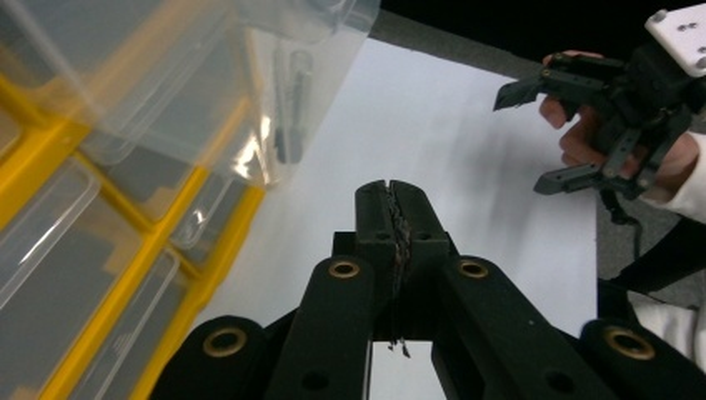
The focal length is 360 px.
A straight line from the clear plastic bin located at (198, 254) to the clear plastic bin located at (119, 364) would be 0.094 m long.
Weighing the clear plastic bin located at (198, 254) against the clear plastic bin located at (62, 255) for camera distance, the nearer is the clear plastic bin located at (62, 255).
